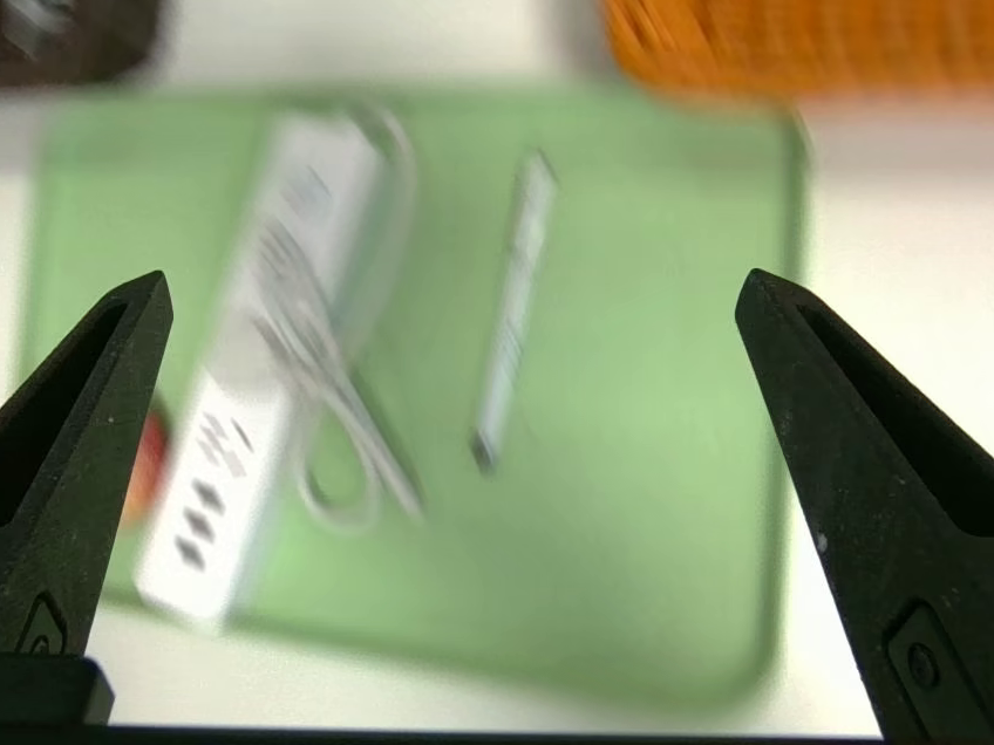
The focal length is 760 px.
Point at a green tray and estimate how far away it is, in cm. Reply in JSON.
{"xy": [580, 579], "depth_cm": 33.4}
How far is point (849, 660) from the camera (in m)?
0.305
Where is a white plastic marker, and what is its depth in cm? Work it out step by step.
Pixel: (538, 184)
Endpoints: (485, 471), (542, 155)
Apparent size = √((542 - 485)² + (471 - 155)²) = 321 px
True size ≈ 14.6 cm
Depth = focal length · true size / apparent size = 760 · 14.6 / 321 = 34.6 cm
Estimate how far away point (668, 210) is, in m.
0.333
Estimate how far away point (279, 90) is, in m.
0.386
